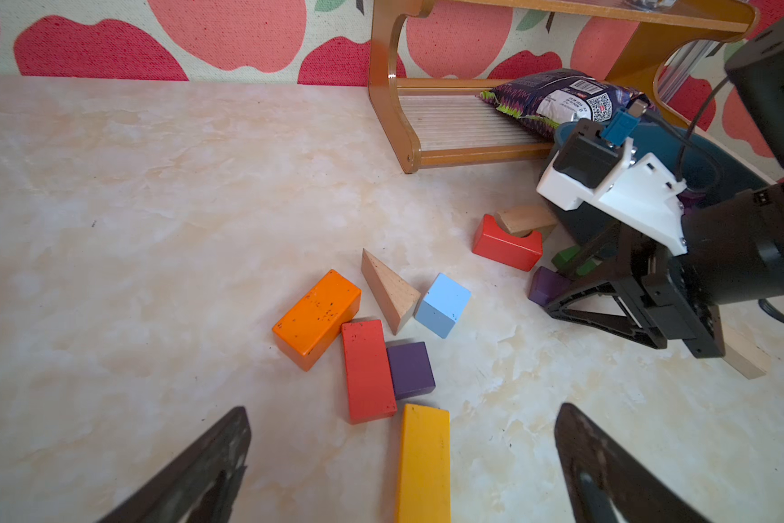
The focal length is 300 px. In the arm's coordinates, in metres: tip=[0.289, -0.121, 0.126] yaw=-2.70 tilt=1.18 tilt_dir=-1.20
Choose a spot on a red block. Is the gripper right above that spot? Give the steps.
Red block: at (367, 371)
Where the gripper would land: (368, 467)
Offset right in the picture ~ -0.005 m
Offset up in the picture ~ 0.048 m
Picture right, in the arm's axes = (cos(yaw), sin(yaw)) = (cos(-2.70), sin(-2.70)) = (-0.904, -0.427)
Picture up, in the arm's axes = (-sin(yaw), cos(yaw)) = (0.427, -0.904)
Move = offset right * picture right + offset up * picture up = -0.005 * (-0.904, -0.427) + 0.048 * (0.427, -0.904) = (0.025, -0.041) m
Target = tip + move = (0.289, -0.121) + (0.025, -0.041) = (0.314, -0.162) m
Length of the move = sqrt(0.025**2 + (-0.041)**2) = 0.048 m
Lined up (within 0.02 m)? 0.048 >= 0.02, so no
